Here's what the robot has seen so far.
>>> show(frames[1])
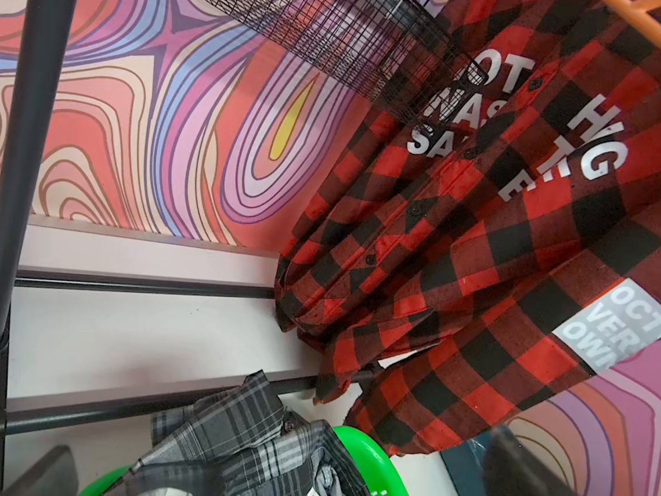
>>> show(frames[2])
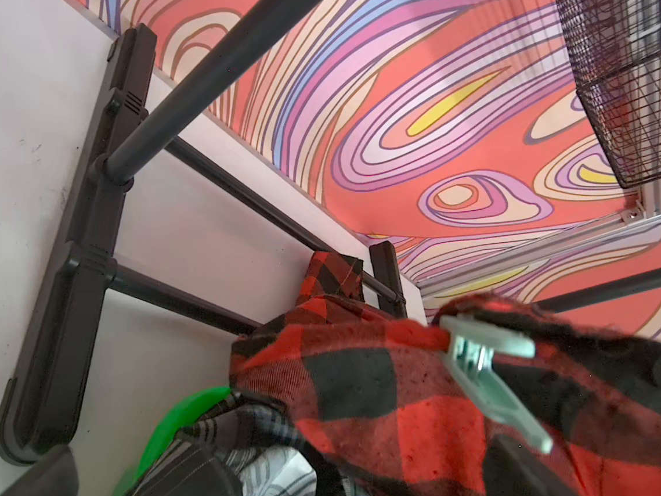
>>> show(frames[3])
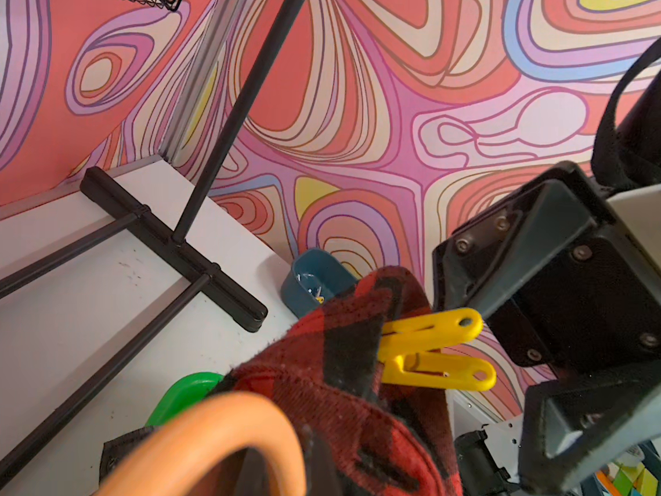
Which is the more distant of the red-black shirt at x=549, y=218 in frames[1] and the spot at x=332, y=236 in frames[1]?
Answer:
The spot at x=332, y=236 in frames[1]
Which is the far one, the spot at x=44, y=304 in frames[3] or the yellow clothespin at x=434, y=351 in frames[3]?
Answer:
The spot at x=44, y=304 in frames[3]
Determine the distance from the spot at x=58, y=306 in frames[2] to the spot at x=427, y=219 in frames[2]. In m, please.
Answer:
0.695 m
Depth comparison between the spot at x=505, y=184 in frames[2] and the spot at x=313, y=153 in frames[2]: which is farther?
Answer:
The spot at x=505, y=184 in frames[2]
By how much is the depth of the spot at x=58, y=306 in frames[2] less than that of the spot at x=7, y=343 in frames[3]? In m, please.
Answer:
0.157 m
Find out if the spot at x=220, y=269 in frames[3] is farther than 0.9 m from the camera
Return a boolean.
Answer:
False
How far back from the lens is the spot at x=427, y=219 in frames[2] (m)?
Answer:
0.817 m
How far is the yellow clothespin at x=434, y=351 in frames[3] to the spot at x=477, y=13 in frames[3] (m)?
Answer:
0.671 m
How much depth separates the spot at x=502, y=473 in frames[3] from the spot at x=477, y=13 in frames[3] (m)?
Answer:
0.141 m
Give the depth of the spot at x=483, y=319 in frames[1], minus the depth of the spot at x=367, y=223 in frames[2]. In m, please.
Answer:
-0.368 m
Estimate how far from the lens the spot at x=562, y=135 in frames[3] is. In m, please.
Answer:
0.704 m
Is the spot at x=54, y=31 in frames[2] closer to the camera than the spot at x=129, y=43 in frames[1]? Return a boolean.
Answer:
True
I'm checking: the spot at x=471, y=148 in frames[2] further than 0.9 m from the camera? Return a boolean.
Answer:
False
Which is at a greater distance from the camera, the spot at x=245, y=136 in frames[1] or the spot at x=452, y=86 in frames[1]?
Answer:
The spot at x=245, y=136 in frames[1]
